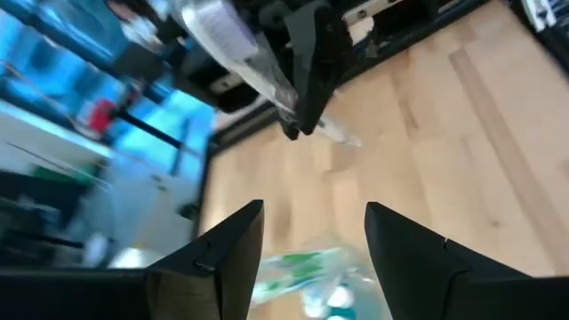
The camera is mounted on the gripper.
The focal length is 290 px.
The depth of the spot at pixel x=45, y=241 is 304.2 centimeters.
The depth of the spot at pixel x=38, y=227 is 316.2 centimeters.
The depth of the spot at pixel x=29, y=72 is 348.6 centimeters.
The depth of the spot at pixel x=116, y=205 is 362.2 centimeters.
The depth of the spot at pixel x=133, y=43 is 203.9 centimeters.
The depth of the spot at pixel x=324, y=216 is 48.9 centimeters.
